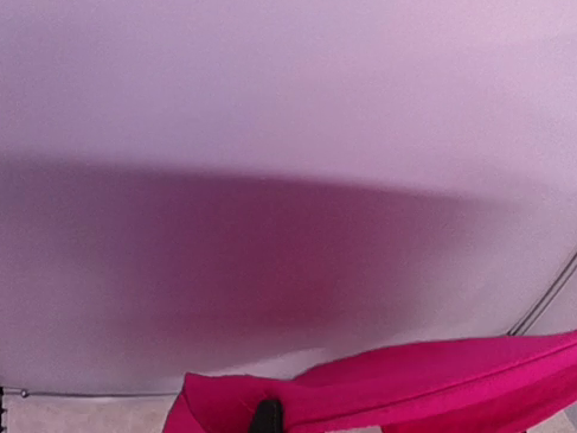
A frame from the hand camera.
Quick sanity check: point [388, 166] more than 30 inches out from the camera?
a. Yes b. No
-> b. No
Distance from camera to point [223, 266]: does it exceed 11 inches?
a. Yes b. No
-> a. Yes
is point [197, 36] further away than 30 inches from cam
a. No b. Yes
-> a. No
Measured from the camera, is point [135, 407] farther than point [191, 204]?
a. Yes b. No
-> a. Yes
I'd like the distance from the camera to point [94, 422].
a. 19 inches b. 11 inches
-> a. 19 inches
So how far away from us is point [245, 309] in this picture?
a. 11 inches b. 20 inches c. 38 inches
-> b. 20 inches
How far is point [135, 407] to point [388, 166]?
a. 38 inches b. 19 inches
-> b. 19 inches
